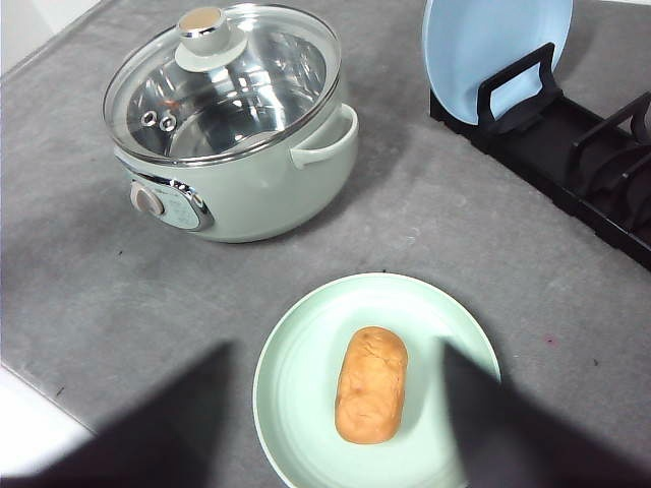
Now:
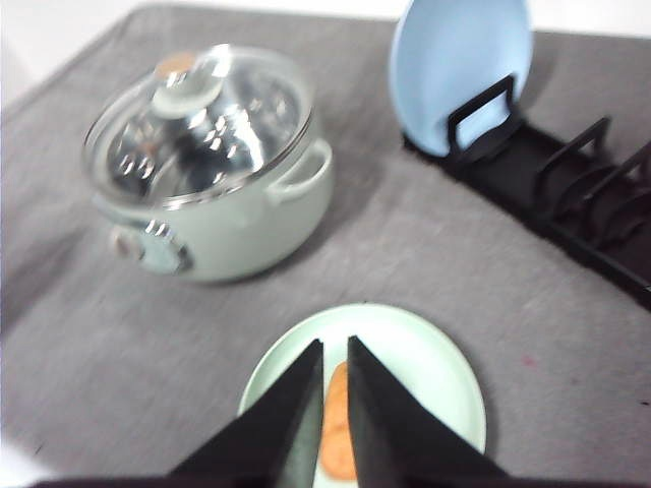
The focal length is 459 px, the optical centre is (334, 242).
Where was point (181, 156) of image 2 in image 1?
[203, 112]
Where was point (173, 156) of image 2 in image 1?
[195, 112]
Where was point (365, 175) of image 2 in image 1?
[390, 142]
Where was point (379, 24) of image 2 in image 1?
out of view
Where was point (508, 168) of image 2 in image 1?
[540, 141]
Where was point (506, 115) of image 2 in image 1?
[540, 86]
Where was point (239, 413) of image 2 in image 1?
[257, 369]
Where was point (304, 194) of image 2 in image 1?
[328, 158]
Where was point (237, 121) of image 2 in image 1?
[262, 79]
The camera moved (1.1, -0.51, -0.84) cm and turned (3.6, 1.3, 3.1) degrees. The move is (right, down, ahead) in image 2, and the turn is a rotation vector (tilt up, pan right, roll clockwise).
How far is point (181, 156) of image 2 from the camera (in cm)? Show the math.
In image 1: (203, 112)
Lens distortion: small
Without the rotation = (203, 112) rotated by (-3.6, -1.3, -3.1) degrees = (188, 149)
Parallax in x = 188 − 181 = 7 px, too small to triangulate
Estimated depth ≈ 53.5 cm
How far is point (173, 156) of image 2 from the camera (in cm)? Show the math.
In image 1: (195, 112)
Lens distortion: small
Without the rotation = (195, 112) rotated by (-3.6, -1.3, -3.1) degrees = (180, 150)
Parallax in x = 180 − 173 = 7 px, too small to triangulate
Estimated depth ≈ 53.0 cm
